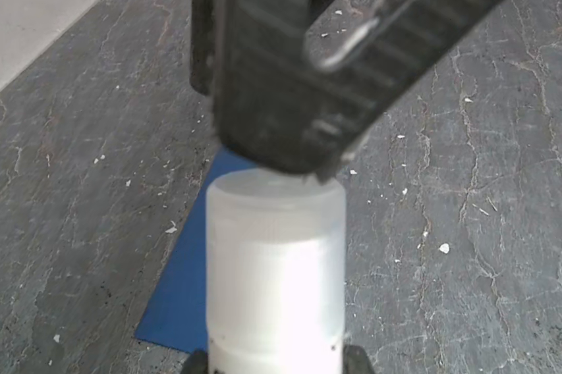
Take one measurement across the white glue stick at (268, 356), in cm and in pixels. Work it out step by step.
Physical span ≈ 2.4 cm
Endpoints: (207, 356), (342, 356)
Apparent span = 342 - 207 = 135 px
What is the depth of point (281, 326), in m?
0.07
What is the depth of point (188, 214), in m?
0.39
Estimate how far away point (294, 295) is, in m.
0.07
